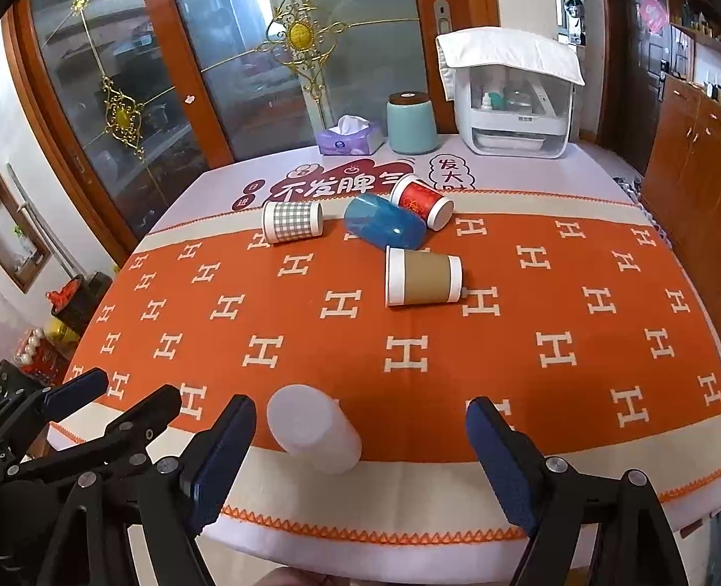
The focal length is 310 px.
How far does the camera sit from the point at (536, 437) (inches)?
9.8 in from the camera.
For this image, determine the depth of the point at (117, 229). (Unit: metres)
Close to 1.115 m.
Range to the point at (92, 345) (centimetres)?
Estimated at 45.6 cm.
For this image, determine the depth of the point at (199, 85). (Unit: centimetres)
Roughly 67.6 cm.
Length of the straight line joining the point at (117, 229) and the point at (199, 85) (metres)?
That's roughly 0.848 m.
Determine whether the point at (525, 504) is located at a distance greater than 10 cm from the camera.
no
